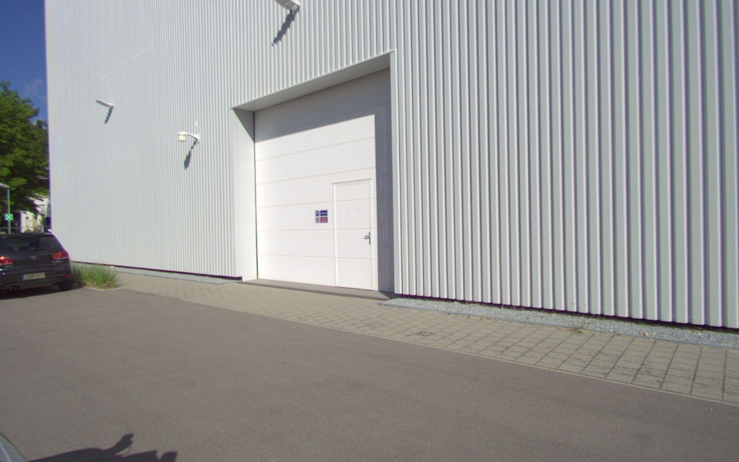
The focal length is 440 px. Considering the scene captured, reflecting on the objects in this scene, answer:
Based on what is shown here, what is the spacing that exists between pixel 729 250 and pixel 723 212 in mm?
406

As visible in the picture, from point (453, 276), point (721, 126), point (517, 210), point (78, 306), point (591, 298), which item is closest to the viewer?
point (721, 126)

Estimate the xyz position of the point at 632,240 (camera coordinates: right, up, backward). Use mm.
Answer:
(3240, -107, -5575)

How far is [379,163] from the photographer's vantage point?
876 cm

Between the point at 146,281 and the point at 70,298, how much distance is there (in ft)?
8.90

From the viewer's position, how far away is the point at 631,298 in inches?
218

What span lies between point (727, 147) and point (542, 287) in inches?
101

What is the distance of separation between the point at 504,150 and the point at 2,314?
9.51 meters

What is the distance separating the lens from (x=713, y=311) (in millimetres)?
5087

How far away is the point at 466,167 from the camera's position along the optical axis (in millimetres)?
6880

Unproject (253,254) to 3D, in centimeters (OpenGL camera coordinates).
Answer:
(-309, -62, -1137)

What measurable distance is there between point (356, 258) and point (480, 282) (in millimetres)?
3132

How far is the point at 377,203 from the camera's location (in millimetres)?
8862

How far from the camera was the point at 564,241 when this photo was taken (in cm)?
603

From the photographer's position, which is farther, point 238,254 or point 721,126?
point 238,254

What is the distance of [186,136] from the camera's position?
11674 millimetres

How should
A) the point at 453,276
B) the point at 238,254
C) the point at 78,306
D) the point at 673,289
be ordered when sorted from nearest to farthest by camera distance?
the point at 673,289, the point at 453,276, the point at 78,306, the point at 238,254

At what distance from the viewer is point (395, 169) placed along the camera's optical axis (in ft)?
25.5

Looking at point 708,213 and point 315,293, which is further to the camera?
point 315,293

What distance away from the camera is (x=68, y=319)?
23.9 ft

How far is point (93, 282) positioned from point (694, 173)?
39.4ft

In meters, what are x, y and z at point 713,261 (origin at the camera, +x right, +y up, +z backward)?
(3.86, -0.33, -5.11)

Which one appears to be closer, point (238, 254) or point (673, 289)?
point (673, 289)
